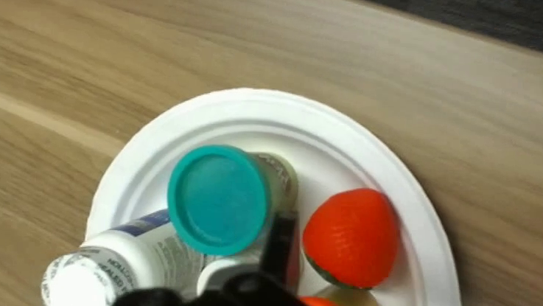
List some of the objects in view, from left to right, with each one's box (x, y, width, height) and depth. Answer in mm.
teal lidded container: [167, 145, 131, 111], 242 mm
red plastic strawberry: [303, 188, 96, 101], 234 mm

